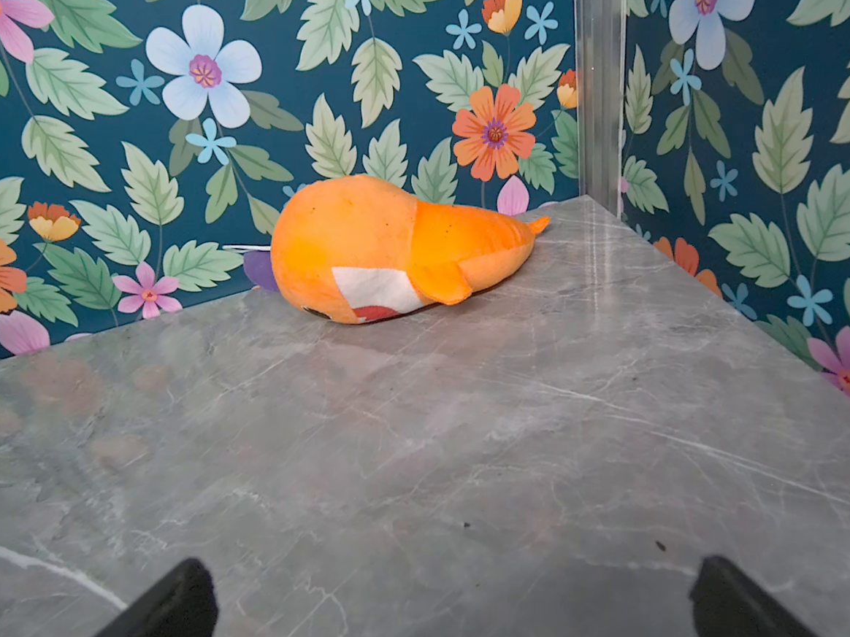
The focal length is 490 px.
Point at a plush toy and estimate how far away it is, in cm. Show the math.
Position in the image: (383, 249)
Edges: (274, 231), (498, 283)
Size in the image = √((498 − 274)² + (283 − 231)²) = 230 px
Physical size ≈ 16.4 cm
Depth = focal length × physical size ÷ size in the image = 490 × 16.4 ÷ 230 = 34.9 cm
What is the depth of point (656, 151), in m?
0.43
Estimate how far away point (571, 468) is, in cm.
25.5
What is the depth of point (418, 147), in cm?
45.3
